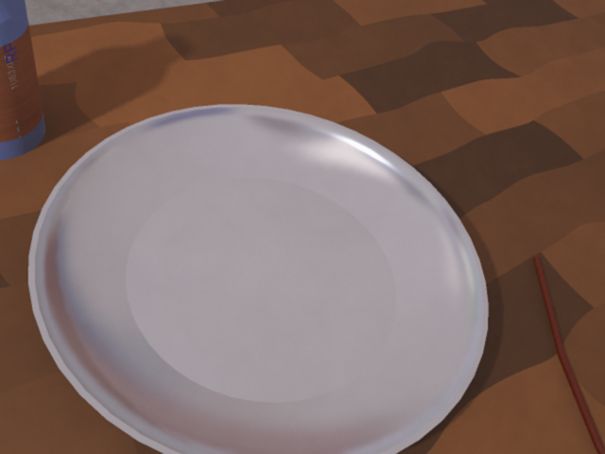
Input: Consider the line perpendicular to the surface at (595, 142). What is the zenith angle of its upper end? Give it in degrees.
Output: 0
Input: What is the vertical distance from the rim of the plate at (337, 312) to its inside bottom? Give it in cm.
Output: 2.7
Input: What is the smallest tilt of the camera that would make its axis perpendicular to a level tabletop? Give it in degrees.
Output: 43
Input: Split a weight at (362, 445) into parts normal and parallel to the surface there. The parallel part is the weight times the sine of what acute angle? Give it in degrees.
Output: 36
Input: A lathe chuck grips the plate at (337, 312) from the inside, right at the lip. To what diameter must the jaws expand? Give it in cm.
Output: 25.5
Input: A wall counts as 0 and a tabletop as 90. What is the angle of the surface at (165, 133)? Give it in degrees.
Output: 51
